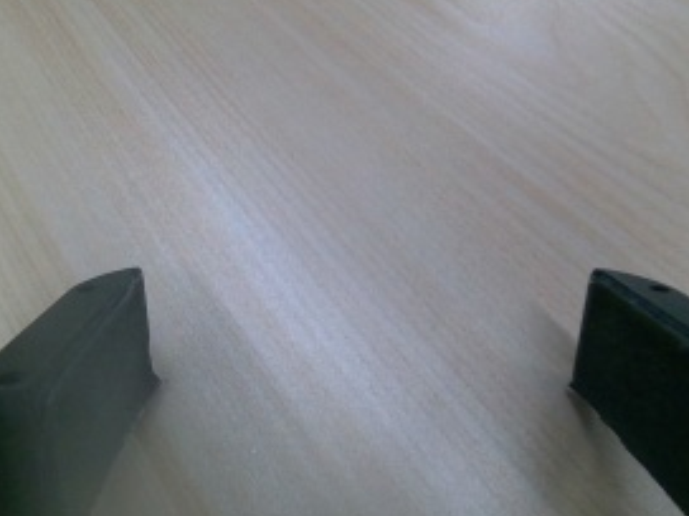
What distance separates the point at (170, 170) from the camera? A rough figure will do. Spell it out.
Thirteen centimetres

what depth is the point at (1, 228) at
A rough figure will do. Spell it out.
Twelve centimetres

Which one's further back, the point at (358, 67) or the point at (102, 423)?
The point at (358, 67)

How far away does the point at (31, 254) sit from the point where this was shot? A rough figure will do. Spell it out.
Eleven centimetres

What's the range from the camera to the point at (419, 228)? A rough figure will do. Spell it out.
Twelve centimetres

The point at (102, 423) and the point at (358, 67): distance? A rough figure will do. Spell it out.
Eleven centimetres

